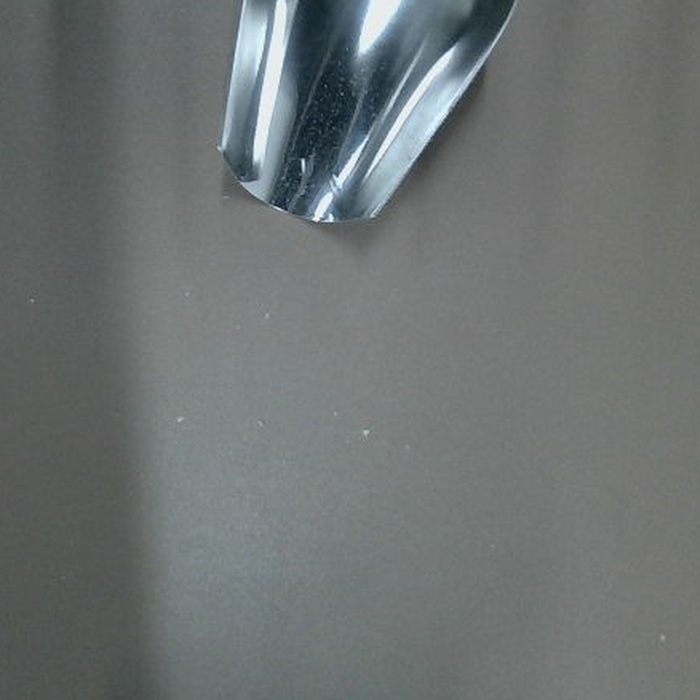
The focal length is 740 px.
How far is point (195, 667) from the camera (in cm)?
34.6
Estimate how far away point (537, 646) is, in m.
0.35
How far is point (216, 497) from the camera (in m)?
0.33
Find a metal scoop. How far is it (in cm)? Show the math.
Pixel: (368, 29)
Endpoints: (237, 48), (468, 84)
Span in the image = sqrt((468 - 237)^2 + (84 - 48)^2) = 234 px
Real span ≈ 9.1 cm
Depth = focal length * real span / span in the image = 740 * 9.1 / 234 = 28.8 cm
